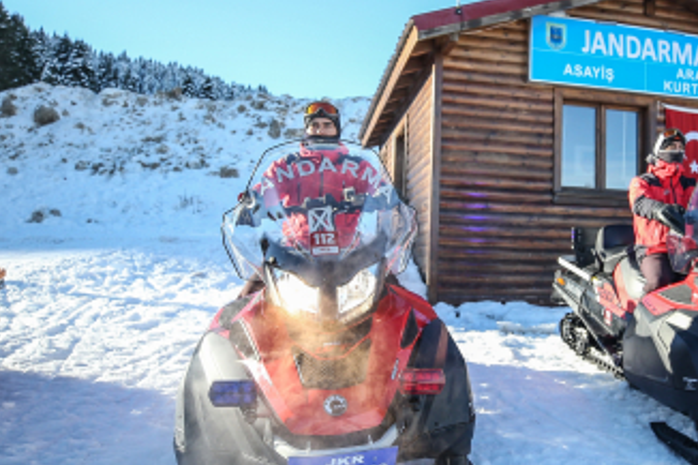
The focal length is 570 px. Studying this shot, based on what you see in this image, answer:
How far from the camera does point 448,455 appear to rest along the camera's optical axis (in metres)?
2.16

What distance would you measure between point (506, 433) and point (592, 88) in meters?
5.33

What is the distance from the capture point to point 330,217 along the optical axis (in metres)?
2.29

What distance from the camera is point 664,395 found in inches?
104

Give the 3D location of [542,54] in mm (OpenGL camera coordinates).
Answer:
(2417, 2210, -6739)

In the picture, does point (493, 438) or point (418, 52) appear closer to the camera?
point (493, 438)

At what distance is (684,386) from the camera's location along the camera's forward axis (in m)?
2.48

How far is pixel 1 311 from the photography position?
6023 millimetres

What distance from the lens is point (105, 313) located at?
598 cm

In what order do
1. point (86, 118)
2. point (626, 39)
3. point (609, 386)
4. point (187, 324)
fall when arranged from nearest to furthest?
point (609, 386) → point (187, 324) → point (626, 39) → point (86, 118)

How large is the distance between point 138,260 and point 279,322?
724cm

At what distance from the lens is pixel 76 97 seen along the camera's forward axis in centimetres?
3009

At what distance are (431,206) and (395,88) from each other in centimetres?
294

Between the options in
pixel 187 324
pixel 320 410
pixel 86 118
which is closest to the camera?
pixel 320 410

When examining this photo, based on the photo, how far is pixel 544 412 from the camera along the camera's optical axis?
3.26 m

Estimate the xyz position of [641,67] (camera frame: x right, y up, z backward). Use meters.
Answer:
(3.77, 2.14, -6.76)

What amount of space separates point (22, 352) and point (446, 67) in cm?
494

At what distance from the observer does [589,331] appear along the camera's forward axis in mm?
3848

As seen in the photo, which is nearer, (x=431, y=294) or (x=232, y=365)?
(x=232, y=365)

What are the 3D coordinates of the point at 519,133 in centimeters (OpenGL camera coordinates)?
(214, 123, -683)

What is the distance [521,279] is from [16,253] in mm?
7760

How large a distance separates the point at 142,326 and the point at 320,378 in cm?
389

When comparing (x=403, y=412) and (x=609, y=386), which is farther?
(x=609, y=386)
